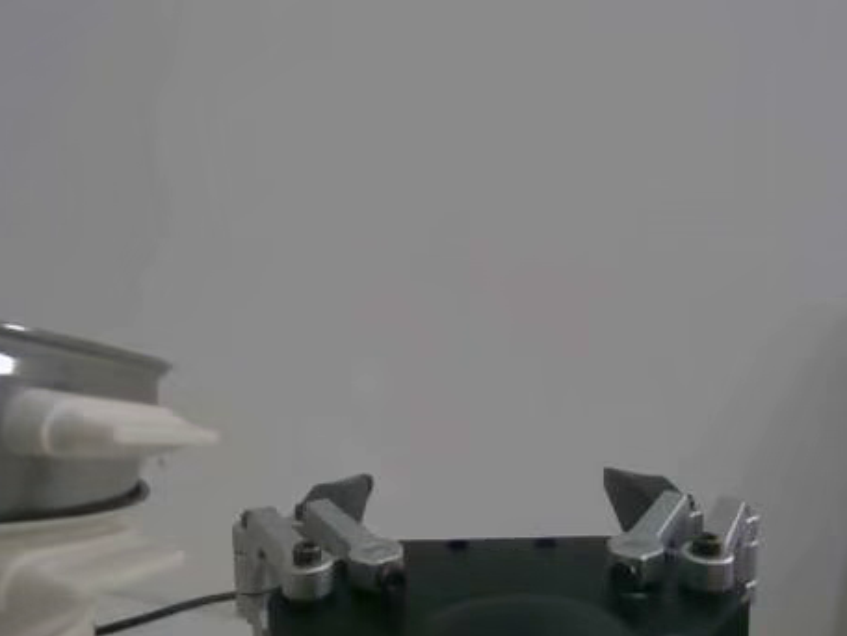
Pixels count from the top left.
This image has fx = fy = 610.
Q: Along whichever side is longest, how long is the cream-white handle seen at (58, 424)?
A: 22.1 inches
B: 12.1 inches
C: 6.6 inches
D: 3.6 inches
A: D
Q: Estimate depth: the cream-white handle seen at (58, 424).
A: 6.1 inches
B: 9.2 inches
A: B
